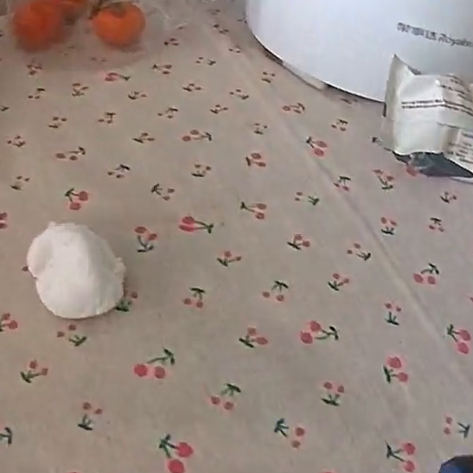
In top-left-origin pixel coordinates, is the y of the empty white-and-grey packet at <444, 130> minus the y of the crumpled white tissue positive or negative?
Negative.

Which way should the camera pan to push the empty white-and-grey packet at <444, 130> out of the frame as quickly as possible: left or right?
Left.

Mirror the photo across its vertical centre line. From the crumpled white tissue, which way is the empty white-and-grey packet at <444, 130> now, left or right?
Left.

